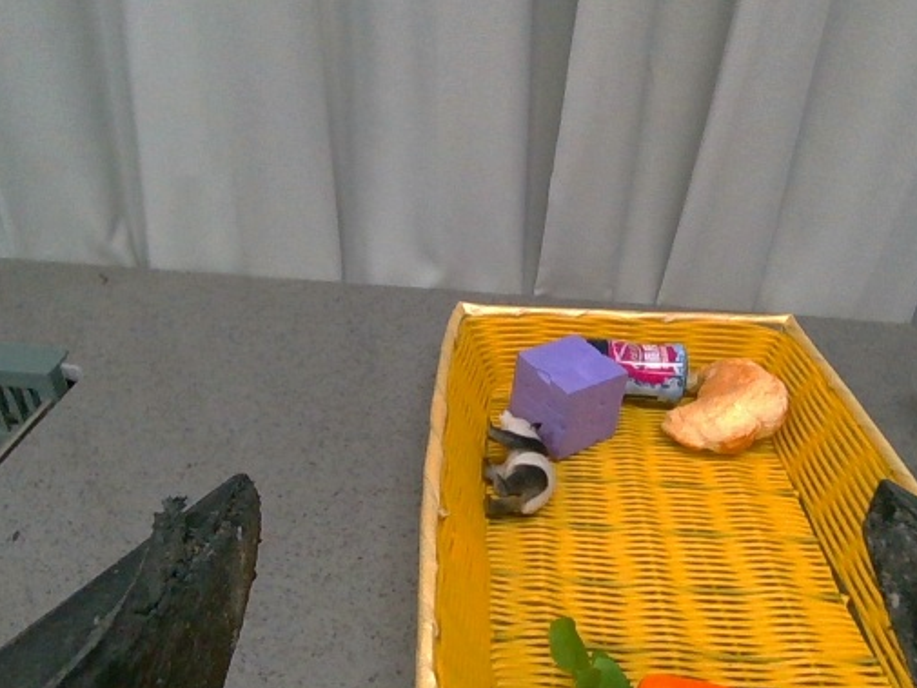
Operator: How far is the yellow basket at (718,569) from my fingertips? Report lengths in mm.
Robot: 387 millimetres
